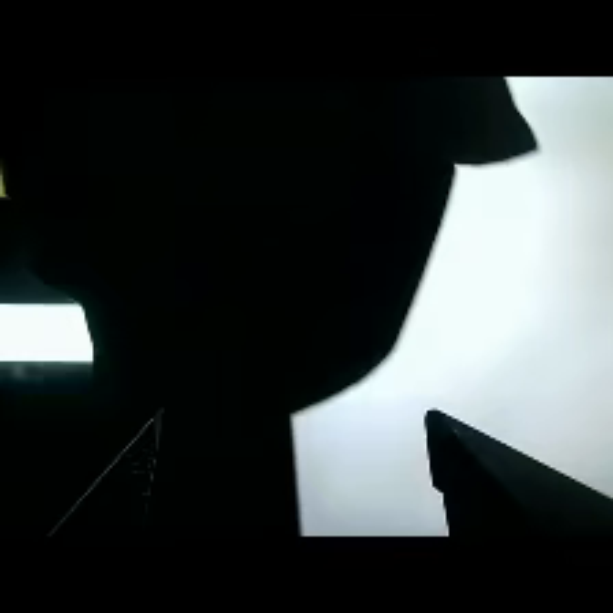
Q: Please tell me the depth of point (x=559, y=329) as seen from the camera. Measure in cm. Number only.
A: 39.7
Q: Tell me how far it is between point (x=439, y=201) and point (x=532, y=171). Measure in cm. Number only.
A: 5.9
Q: Tell me the distance from the viewpoint to point (x=543, y=192). Measure in cm. Number only.
A: 38.3
